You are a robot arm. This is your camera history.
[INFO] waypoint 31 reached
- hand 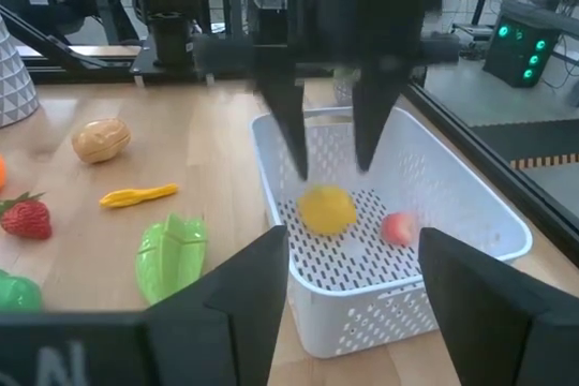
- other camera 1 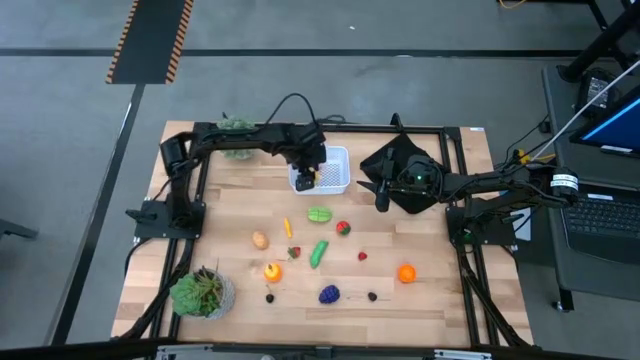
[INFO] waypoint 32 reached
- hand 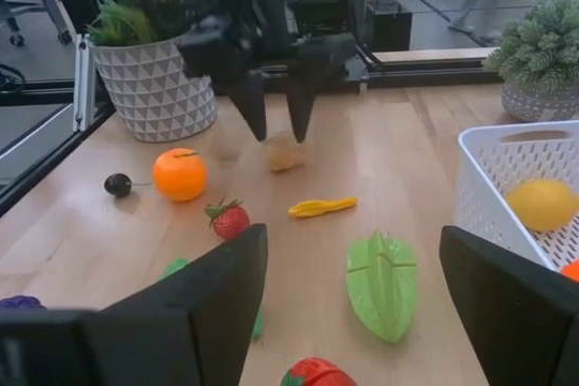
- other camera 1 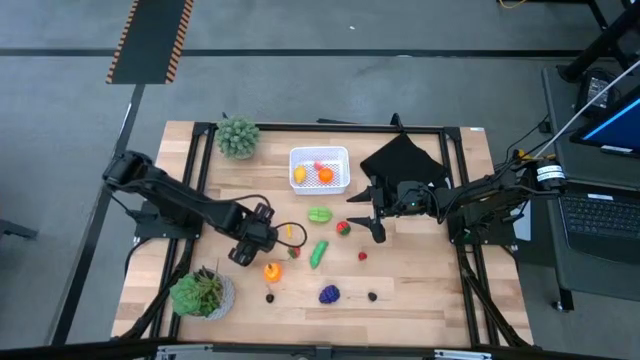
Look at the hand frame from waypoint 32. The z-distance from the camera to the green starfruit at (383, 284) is 0.230 meters.
